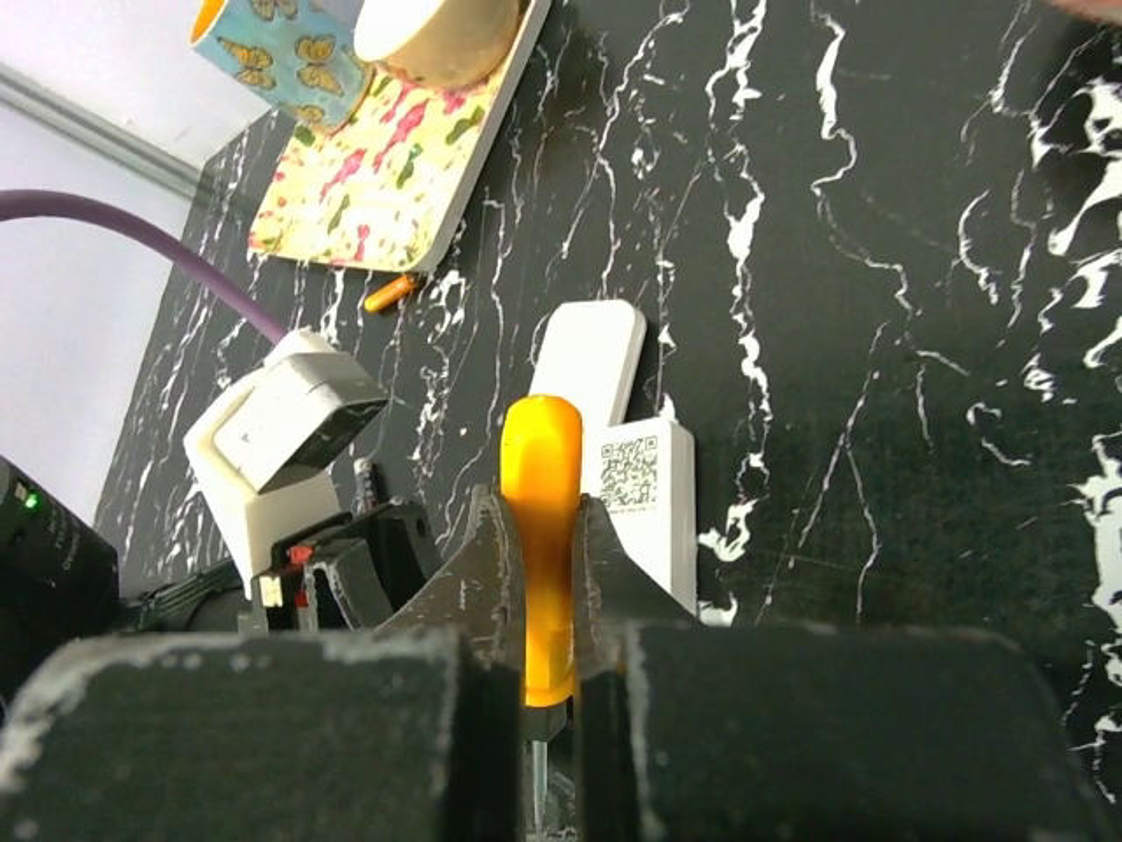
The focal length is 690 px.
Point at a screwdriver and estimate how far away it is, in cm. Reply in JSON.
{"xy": [539, 455], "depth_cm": 12.7}
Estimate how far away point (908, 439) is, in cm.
21.4
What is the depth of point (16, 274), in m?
0.700
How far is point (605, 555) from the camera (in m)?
0.108
